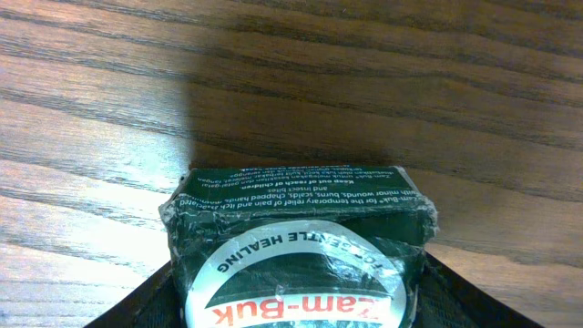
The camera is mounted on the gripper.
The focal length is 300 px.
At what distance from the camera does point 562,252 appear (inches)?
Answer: ~4.1 in
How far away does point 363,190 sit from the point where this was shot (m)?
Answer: ~0.073 m
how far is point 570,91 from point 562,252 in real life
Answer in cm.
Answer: ~5.9 cm
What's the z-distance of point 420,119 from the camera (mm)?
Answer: ~85 mm
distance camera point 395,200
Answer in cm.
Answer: ~7.0 cm
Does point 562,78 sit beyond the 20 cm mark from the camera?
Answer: no
